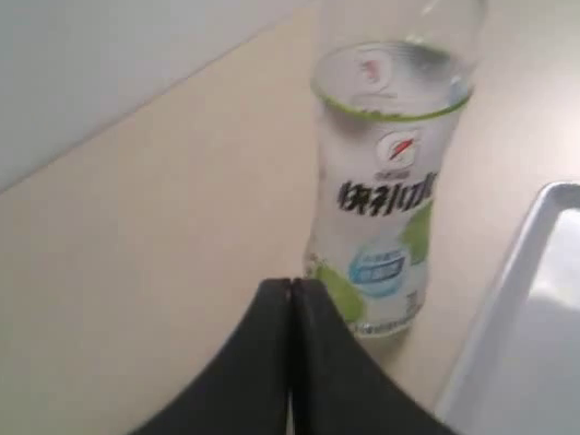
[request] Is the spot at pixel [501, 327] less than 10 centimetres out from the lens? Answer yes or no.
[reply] no
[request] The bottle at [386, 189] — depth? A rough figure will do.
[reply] Roughly 24 centimetres.
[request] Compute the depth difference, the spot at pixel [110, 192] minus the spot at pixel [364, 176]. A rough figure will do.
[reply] About 15 centimetres.
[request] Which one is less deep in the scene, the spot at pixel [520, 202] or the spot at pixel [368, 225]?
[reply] The spot at pixel [368, 225] is nearer.
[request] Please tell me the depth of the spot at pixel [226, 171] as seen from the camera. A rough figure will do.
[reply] Roughly 40 centimetres.
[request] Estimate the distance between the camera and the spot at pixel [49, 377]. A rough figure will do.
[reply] Depth: 28 centimetres.
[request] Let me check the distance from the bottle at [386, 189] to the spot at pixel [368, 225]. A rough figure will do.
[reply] About 2 centimetres apart.
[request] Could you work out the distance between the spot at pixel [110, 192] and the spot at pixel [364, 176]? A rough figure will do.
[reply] I'd say 22 centimetres.
